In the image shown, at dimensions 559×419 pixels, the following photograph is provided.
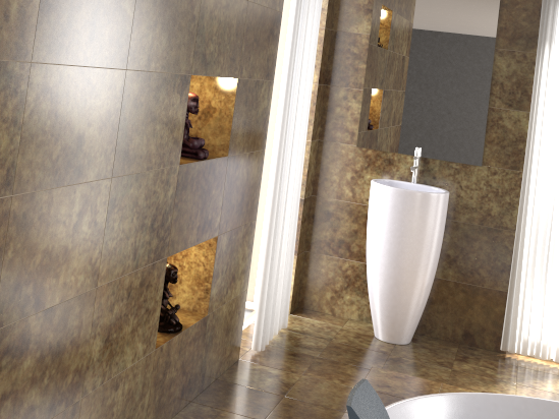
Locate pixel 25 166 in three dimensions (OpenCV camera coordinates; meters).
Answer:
(-0.69, -0.11, 2.38)

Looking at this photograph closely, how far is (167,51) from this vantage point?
3149 mm

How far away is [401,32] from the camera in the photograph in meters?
5.50

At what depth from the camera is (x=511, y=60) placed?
17.6 ft

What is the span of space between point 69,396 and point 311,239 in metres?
3.05

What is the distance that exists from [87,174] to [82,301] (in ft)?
1.38

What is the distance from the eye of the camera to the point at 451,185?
18.2ft

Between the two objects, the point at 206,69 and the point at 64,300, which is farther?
the point at 206,69

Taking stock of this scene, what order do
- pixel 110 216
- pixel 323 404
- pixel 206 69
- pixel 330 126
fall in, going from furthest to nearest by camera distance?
1. pixel 330 126
2. pixel 323 404
3. pixel 206 69
4. pixel 110 216

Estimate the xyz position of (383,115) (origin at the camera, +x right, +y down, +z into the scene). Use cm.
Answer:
(66, -59, 560)

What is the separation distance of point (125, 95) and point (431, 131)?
9.91ft

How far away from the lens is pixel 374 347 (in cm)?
532

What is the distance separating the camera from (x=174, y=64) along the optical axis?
3.23 m

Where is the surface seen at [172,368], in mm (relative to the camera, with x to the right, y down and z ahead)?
(-442, 633, 3814)

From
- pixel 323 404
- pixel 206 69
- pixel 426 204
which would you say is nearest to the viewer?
pixel 206 69

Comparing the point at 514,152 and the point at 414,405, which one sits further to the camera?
the point at 514,152

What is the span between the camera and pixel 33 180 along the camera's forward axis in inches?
95.8

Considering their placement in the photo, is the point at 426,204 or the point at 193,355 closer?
the point at 193,355

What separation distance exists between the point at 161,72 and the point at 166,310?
1126 millimetres

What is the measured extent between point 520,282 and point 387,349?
2.92 ft

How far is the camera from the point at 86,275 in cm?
287

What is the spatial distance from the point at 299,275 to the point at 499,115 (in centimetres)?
160

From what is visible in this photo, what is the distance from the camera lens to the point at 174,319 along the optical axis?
12.7 ft
